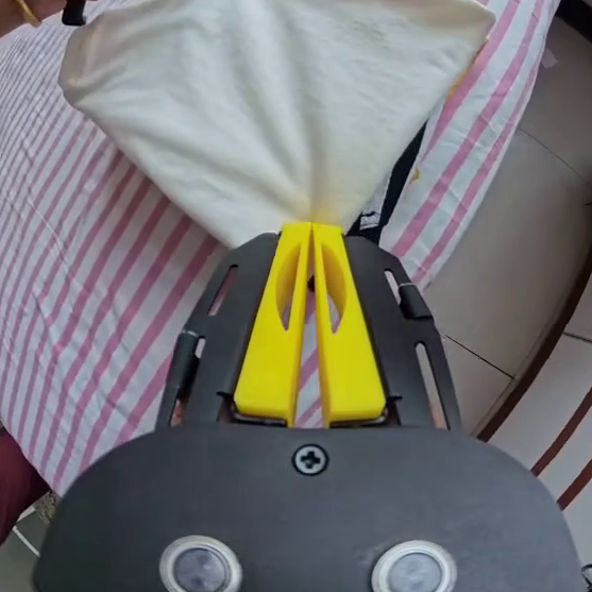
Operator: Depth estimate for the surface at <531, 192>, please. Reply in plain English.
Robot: Maybe 79.7cm.
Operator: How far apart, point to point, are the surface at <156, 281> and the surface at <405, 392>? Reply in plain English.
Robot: About 28.6cm apart.
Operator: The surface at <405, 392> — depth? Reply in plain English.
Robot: Depth: 6.6cm.
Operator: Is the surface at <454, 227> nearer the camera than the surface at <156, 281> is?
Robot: yes
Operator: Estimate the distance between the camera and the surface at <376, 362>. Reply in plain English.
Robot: I'd estimate 7.2cm.
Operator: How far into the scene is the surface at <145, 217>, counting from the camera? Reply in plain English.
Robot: Its depth is about 28.8cm.
